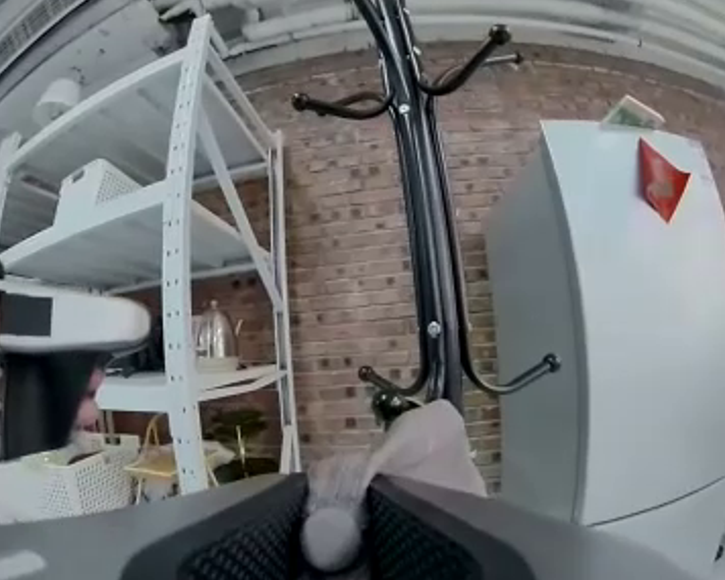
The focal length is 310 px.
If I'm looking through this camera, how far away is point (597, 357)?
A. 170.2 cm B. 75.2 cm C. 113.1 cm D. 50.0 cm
D
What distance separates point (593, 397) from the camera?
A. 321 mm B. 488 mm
B
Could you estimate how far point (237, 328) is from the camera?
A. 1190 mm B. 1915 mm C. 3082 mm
A
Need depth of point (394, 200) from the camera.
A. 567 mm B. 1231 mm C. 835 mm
B
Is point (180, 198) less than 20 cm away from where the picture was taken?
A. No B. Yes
A
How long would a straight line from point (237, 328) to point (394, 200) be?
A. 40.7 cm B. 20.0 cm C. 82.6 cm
C
